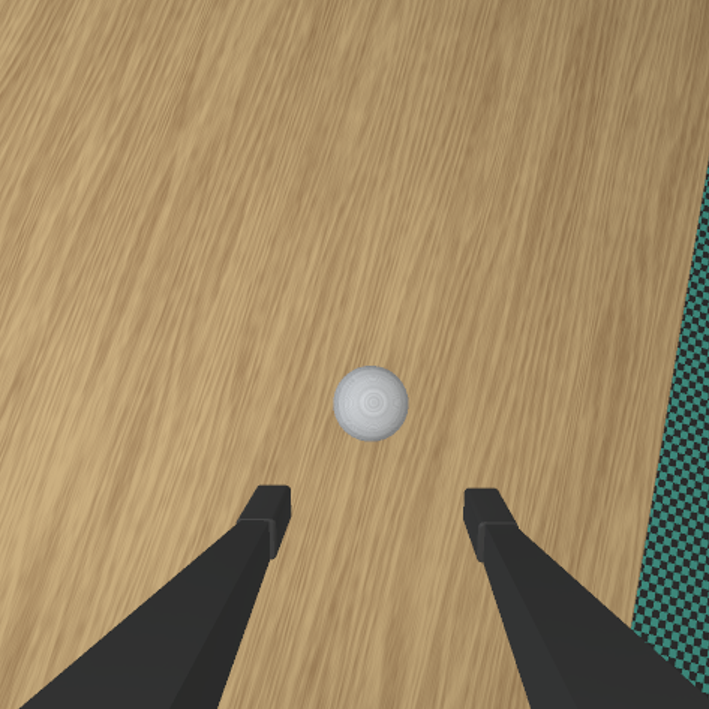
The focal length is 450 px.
the ball at (370, 403) distance to camera: 23.6 cm
depth at point (462, 480): 27.5 cm
point (248, 344) distance from the ball at (370, 403): 9.2 cm
point (664, 21) camera range: 32.4 cm
range point (472, 35) to point (462, 480): 30.7 cm
point (472, 35) distance to camera: 31.6 cm
point (182, 278) depth: 28.5 cm
